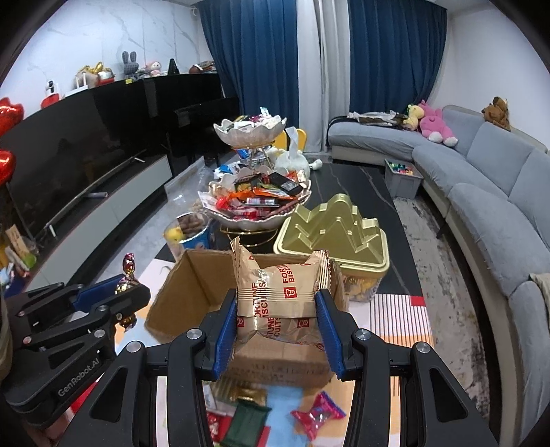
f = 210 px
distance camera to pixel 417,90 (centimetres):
160.6
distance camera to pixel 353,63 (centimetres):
166.6
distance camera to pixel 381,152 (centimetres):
152.6
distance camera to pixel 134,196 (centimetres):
120.8
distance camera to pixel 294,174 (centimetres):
56.8
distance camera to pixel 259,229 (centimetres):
47.2
